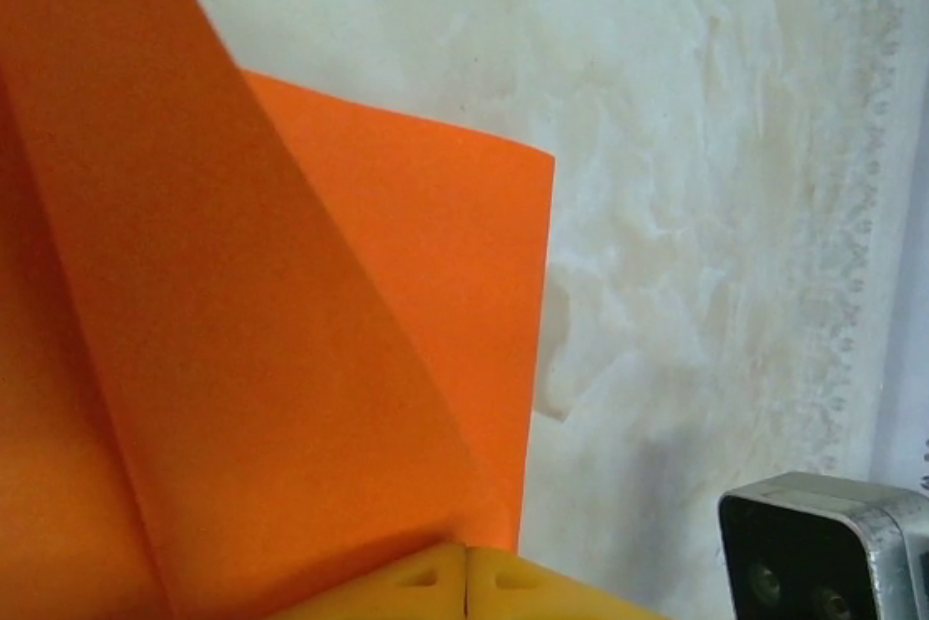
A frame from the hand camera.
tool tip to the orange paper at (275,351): 4.7 cm
